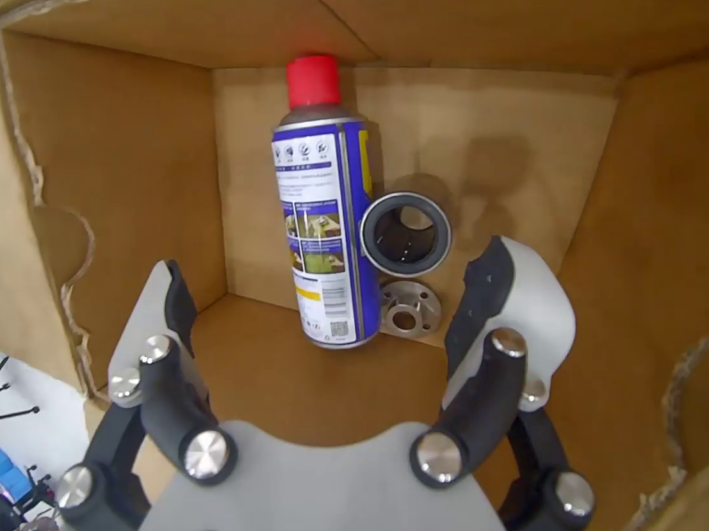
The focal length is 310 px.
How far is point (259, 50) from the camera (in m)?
0.176
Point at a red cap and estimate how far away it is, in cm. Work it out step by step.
Pixel: (310, 75)
Opposite edges: (287, 83), (338, 78)
Apparent span = √((338 - 287)² + (83 - 78)²) = 51 px
Real span ≈ 3.1 cm
Depth = focal length · real span / apparent span = 310 · 3.1 / 51 = 18.8 cm
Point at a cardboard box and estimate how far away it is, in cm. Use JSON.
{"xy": [567, 73], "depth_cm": 16.8}
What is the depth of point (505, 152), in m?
0.196
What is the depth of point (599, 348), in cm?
14.1
